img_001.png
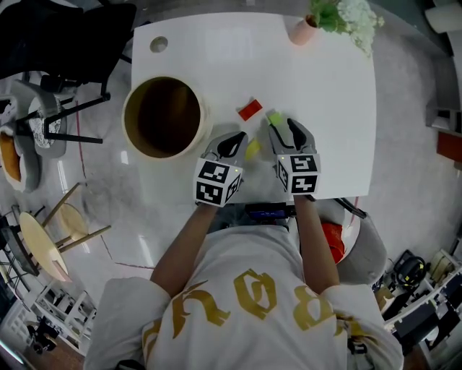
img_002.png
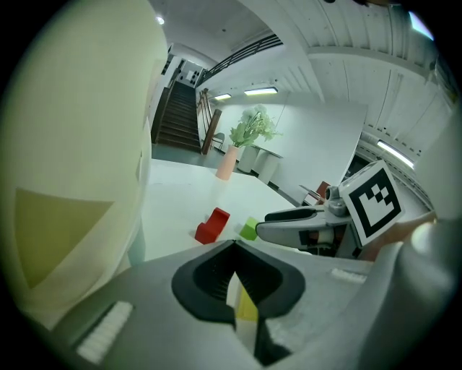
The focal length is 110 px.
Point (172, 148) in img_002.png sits 2.24 m from the camera.
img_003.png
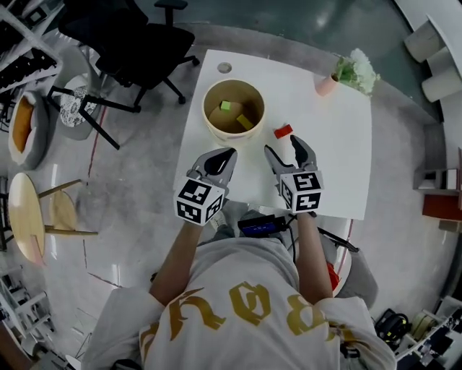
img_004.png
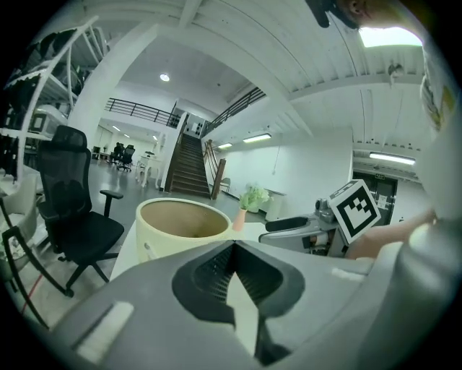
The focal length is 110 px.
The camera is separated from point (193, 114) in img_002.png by 3.17 m.
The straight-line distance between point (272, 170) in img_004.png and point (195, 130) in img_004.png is 5.15 m.
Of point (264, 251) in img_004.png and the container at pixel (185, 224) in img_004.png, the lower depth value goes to point (264, 251) in img_004.png.
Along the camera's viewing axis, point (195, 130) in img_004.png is 5.74 m out.
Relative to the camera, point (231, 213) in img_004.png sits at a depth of 2.38 m.
